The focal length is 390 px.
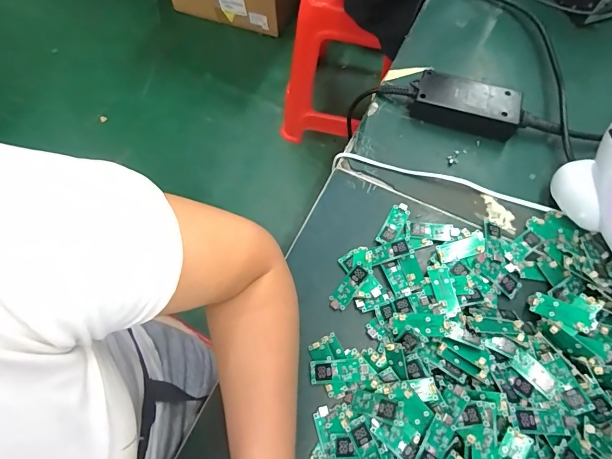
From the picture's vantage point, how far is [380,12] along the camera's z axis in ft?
2.654

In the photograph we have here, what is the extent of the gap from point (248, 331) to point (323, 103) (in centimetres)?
119.0

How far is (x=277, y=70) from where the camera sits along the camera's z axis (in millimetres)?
1467

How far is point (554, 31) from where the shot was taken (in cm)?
51.4

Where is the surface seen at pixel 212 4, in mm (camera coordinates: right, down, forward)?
(-348, -835, 1459)

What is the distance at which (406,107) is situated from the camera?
474mm

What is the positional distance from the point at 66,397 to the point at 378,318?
0.255 m

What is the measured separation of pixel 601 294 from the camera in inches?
14.66

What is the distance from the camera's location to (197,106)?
143.6 cm

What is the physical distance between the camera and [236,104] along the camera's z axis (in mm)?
1404

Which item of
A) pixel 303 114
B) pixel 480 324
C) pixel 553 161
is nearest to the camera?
pixel 480 324

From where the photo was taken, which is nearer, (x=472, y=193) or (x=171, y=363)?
(x=472, y=193)

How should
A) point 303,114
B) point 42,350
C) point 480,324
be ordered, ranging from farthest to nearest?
point 303,114, point 480,324, point 42,350

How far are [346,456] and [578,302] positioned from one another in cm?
25.0

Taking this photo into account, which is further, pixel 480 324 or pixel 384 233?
pixel 384 233

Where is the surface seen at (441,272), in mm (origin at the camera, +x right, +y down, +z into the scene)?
(131, 42, 380)

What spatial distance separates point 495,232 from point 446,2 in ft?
1.139

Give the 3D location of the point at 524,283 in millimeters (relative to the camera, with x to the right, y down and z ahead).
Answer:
(215, 53, 386)

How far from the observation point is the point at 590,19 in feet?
1.667

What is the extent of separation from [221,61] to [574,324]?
1.510 meters

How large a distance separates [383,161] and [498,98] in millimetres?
144

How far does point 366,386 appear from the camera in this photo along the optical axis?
1.133 feet
